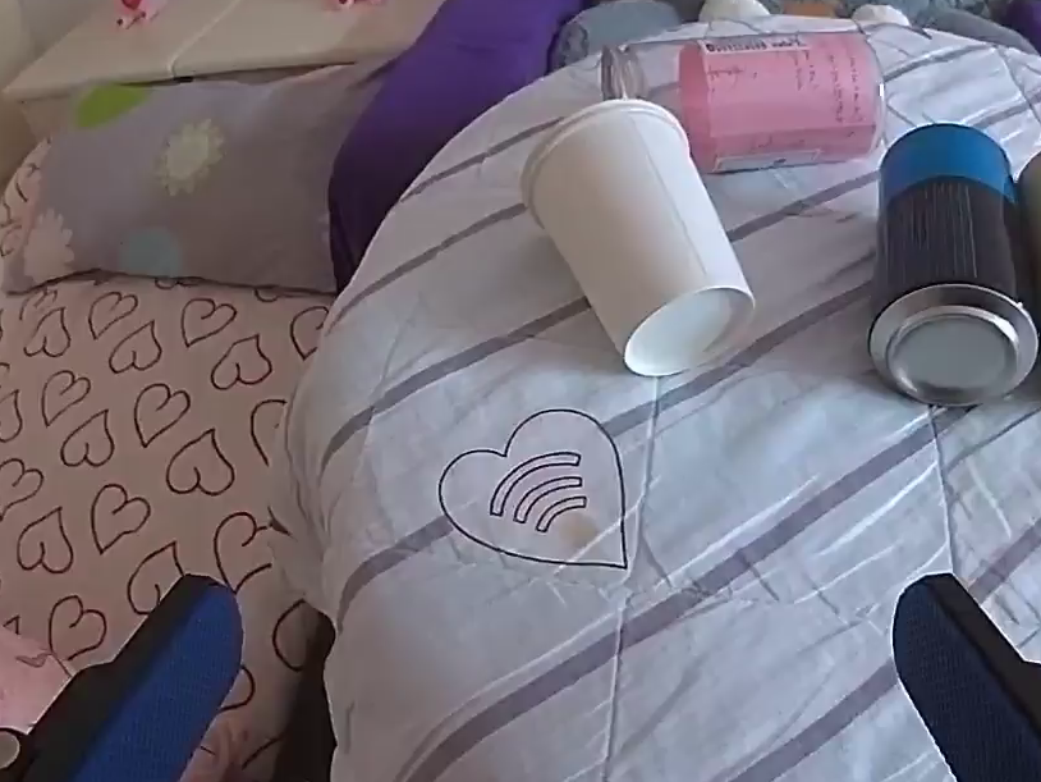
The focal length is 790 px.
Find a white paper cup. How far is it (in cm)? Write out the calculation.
Location: (611, 184)
Opposite edges: (573, 116), (721, 352)
Size in the image = sqrt((721 - 573)^2 + (352 - 116)^2) = 279 px
True size: about 10.7 cm
Distance from the camera = focal length * true size / size in the image = 790 * 10.7 / 279 = 30.3 cm
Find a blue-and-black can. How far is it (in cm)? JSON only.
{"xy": [952, 335], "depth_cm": 24.9}
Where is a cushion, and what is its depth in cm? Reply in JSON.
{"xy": [206, 179], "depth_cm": 97.7}
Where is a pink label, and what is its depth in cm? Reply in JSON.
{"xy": [774, 99], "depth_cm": 34.1}
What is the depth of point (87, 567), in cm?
72.7
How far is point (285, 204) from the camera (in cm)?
95.1
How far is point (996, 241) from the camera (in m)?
0.256
